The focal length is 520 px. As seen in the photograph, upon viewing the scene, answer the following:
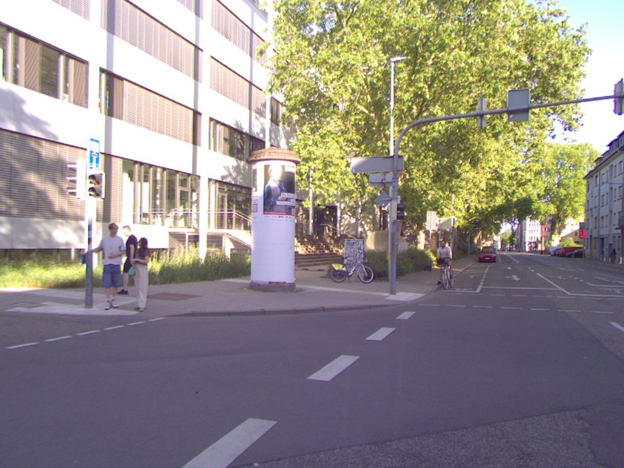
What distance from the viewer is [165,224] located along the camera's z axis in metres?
28.3

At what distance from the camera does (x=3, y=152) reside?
61.7ft

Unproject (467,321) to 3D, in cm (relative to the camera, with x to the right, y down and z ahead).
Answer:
(305, 167, 1044)

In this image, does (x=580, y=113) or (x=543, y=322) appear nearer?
(x=543, y=322)

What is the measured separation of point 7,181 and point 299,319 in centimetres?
1446

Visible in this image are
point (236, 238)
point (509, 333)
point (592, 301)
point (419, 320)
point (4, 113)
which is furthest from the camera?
point (236, 238)

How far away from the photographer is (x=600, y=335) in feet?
29.8

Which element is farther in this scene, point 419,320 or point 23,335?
point 419,320

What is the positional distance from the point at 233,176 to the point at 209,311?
2539 centimetres

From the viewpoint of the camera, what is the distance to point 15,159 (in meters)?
19.3

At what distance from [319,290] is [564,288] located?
9419mm

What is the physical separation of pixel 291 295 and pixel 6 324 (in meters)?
7.30

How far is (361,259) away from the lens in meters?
20.2

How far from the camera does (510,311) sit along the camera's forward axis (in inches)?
487

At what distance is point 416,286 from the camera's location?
19.1 metres

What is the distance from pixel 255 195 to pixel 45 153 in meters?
10.6

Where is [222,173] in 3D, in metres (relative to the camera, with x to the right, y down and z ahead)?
(-5.95, -3.82, 34.09)

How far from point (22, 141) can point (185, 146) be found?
11.1 meters

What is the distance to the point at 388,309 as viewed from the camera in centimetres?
1240

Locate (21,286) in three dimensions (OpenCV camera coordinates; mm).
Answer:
(-7916, 1386, 13814)

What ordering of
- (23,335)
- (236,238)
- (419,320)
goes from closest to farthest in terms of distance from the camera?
(23,335) → (419,320) → (236,238)

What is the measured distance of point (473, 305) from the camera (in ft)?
44.6

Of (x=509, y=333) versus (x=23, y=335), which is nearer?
(x=23, y=335)
